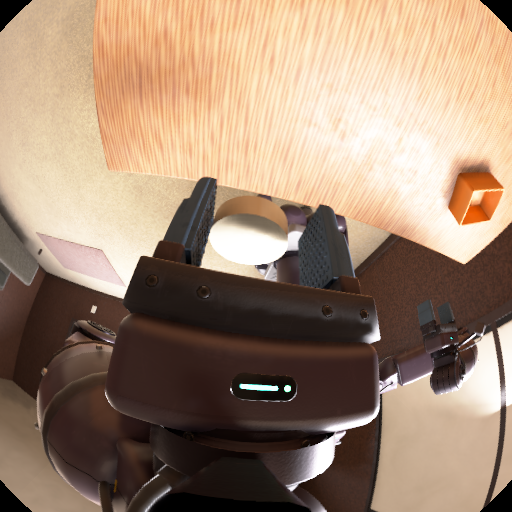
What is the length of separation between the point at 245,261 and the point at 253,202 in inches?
2.10

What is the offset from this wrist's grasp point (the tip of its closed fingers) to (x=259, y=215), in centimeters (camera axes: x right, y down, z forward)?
(-0.2, 0.3, -0.5)

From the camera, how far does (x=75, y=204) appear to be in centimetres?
147.4

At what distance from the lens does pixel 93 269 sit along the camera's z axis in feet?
8.521

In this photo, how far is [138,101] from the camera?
255mm

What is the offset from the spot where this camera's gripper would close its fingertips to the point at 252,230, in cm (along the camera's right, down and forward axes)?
(-0.7, 1.1, 0.6)

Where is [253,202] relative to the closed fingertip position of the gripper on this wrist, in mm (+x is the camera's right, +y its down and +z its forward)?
(-6, -7, 0)

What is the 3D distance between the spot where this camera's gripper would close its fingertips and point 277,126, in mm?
265

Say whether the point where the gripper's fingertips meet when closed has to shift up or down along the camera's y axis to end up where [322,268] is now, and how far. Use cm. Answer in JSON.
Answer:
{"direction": "down", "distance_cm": 3.4}

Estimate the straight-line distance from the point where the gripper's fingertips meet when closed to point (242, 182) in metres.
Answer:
0.310

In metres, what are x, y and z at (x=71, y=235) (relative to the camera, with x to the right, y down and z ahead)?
(-2.422, -0.269, 1.910)

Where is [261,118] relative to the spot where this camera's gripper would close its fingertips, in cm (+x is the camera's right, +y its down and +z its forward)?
(0.5, -20.5, 16.5)

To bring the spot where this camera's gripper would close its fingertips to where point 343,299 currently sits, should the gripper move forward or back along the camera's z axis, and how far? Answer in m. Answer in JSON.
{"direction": "back", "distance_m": 0.055}

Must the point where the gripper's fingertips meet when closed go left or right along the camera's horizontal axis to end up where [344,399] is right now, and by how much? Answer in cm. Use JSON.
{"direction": "right", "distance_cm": 2.4}

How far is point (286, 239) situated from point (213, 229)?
0.050 m

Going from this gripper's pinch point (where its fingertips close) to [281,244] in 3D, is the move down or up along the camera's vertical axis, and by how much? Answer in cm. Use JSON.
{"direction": "down", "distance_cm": 1.9}

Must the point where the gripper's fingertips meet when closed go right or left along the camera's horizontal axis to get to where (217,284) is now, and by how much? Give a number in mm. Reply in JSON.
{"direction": "left", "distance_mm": 17}

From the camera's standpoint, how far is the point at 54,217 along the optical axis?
5.348ft

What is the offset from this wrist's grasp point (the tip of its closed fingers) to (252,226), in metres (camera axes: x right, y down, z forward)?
(-0.007, 0.009, 0.003)

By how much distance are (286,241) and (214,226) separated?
50mm
